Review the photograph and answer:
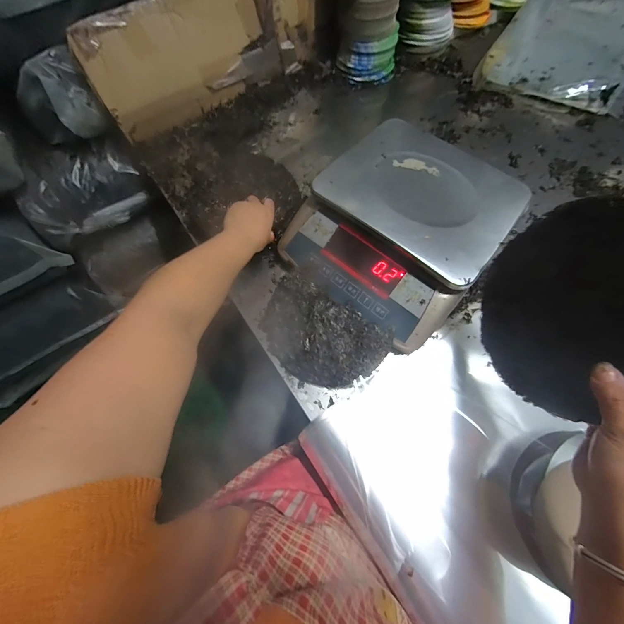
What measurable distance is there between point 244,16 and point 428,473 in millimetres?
987

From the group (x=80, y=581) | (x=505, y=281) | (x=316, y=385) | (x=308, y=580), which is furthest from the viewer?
(x=316, y=385)

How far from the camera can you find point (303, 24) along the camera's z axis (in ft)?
2.27

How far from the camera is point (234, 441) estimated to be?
3.314 ft

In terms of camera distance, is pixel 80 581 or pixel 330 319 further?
pixel 330 319

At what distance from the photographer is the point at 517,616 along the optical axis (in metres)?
0.35

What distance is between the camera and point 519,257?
1.119 feet

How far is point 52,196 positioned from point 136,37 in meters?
0.41

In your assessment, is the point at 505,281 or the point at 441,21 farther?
the point at 441,21

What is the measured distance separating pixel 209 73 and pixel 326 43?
30.2 cm

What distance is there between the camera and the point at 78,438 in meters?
0.16

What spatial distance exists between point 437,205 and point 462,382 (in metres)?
0.28

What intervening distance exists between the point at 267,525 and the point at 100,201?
0.84 metres

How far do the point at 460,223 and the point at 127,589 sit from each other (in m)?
0.50

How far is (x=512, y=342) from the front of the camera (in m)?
0.34

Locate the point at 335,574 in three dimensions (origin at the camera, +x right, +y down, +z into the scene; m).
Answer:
(0.019, 0.213, 0.235)

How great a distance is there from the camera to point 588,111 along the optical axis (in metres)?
0.66

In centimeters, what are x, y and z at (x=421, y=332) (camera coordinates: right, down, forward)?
(16.5, 3.1, 43.6)

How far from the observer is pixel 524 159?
2.018 feet

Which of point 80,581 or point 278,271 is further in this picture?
point 278,271

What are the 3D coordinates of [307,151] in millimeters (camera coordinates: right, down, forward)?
(-11, -368, 667)

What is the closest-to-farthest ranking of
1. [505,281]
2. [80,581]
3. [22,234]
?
[80,581] < [505,281] < [22,234]

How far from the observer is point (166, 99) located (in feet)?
2.18
